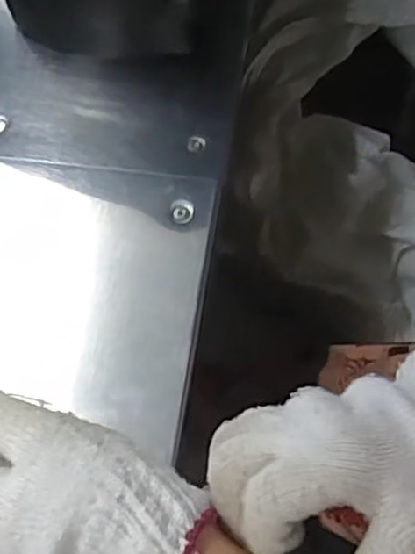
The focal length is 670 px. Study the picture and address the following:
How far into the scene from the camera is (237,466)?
0.299m

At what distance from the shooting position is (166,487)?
29.2 cm

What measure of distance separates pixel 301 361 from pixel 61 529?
0.436 metres

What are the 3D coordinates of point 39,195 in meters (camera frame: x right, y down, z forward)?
(-0.123, -0.060, 0.507)

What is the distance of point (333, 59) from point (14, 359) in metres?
0.535

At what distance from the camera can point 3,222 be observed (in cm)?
50.5

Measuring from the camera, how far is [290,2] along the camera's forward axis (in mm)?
835

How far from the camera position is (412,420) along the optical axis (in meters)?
0.295

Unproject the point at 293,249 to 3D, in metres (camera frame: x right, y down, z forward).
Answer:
(0.102, -0.032, 0.785)

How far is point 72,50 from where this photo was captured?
56.0cm

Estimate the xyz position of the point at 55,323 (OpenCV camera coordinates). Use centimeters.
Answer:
(-10.2, 3.2, 46.7)

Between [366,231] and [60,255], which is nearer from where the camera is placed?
[60,255]

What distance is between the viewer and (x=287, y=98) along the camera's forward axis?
75.6 centimetres

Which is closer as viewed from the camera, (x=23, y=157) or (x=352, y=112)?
(x=23, y=157)

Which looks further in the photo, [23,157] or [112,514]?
[23,157]

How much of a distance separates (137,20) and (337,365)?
0.349 meters

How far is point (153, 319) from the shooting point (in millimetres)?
463

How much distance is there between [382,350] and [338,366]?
0.047 metres

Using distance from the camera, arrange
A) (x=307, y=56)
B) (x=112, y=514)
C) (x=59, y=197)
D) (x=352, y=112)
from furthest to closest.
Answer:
1. (x=352, y=112)
2. (x=307, y=56)
3. (x=59, y=197)
4. (x=112, y=514)

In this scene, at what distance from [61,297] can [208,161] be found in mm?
162

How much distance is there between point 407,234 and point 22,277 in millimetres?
528

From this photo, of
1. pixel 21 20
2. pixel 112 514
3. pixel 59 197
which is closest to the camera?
pixel 112 514

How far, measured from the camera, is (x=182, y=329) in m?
0.460
